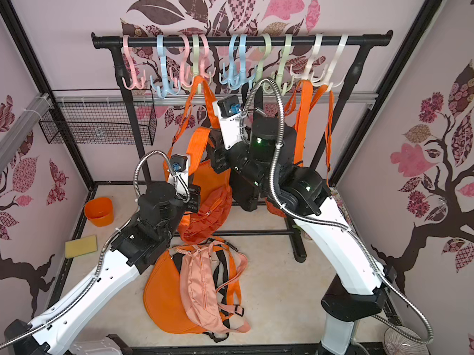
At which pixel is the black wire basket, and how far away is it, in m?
(132, 122), 0.716 m
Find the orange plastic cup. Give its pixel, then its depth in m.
(96, 209), 1.126 m
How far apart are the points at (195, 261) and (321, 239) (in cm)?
52.7
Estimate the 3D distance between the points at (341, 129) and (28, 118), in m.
1.175
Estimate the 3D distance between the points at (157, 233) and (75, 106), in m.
0.714
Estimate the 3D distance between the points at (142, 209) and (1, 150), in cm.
51.1
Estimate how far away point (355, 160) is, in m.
1.132
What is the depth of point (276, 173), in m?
0.412
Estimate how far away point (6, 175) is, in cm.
74.1
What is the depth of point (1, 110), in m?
0.724
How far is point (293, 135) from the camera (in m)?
0.388
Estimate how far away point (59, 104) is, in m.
0.933
